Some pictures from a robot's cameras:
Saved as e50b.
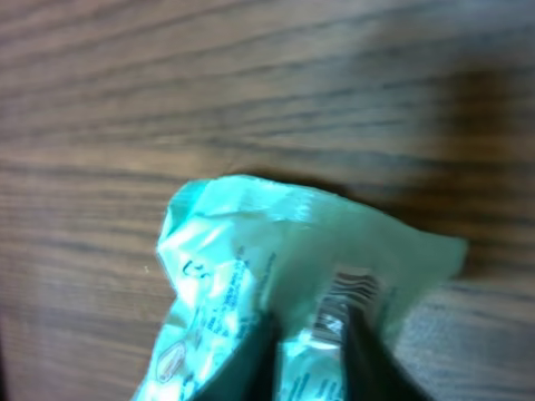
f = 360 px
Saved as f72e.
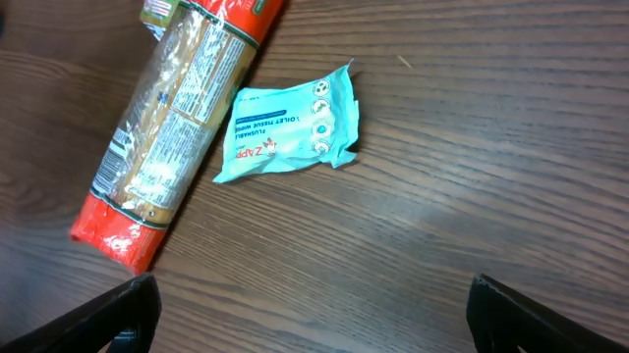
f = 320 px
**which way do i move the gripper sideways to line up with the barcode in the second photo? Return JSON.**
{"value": "left"}

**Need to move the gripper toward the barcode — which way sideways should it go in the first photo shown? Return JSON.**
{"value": "right"}

